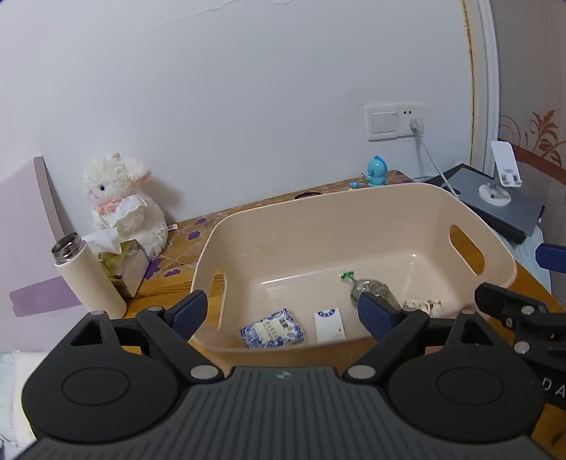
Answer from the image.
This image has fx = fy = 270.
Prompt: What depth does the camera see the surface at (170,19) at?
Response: Roughly 14.9 in

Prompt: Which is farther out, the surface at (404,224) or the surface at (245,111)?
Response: The surface at (245,111)

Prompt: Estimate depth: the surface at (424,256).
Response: Roughly 13.9 in

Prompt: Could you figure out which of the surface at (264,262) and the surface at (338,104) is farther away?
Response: The surface at (338,104)

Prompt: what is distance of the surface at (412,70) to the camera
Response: Roughly 20.9 in

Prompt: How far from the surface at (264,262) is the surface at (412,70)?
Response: Roughly 23.4 in

